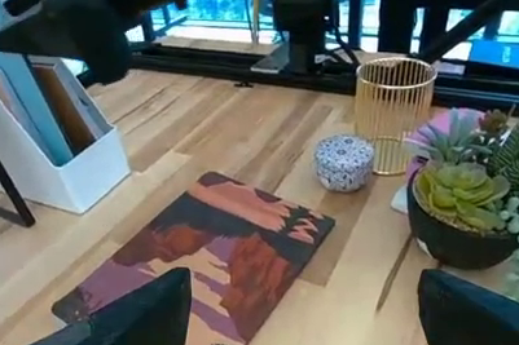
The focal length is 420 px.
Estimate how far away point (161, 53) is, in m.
0.815
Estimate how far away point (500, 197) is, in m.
0.313
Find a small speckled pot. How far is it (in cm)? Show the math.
Location: (344, 153)
Opposite edges: (315, 163), (372, 163)
Apparent size = 372 - 315 = 57 px
Real size ≈ 6.0 cm
Distance = focal length × real size / apparent size = 420 × 6.0 / 57 = 44.2 cm
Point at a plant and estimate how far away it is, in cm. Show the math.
Location: (456, 191)
Opposite edges: (455, 226), (464, 163)
Apparent size = √((464 - 455)² + (226 - 163)²) = 64 px
Real size ≈ 5.1 cm
Distance = focal length × real size / apparent size = 420 × 5.1 / 64 = 33.5 cm
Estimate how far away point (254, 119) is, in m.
0.621
